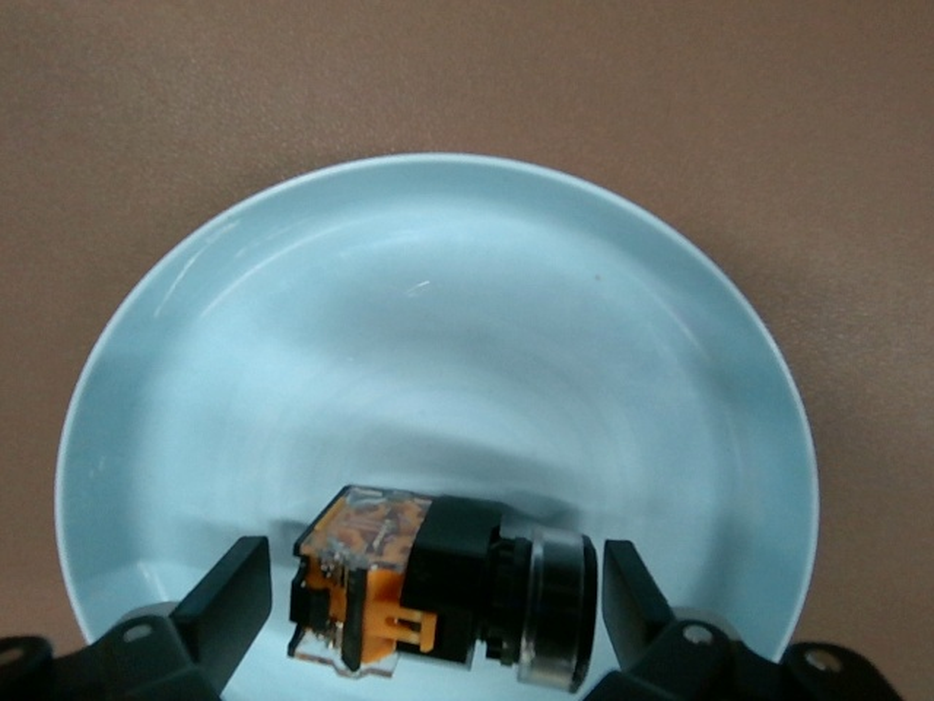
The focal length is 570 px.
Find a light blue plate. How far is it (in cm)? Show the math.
Location: (456, 324)
Endpoints: (64, 427), (806, 427)
Size in the image = 806 - 64 = 742 px
Actual size ≈ 17.4 cm
Depth = focal length × actual size / size in the image = 570 × 17.4 / 742 = 13.4 cm
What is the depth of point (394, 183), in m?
0.126
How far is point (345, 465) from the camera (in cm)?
14.8
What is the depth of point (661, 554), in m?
0.152
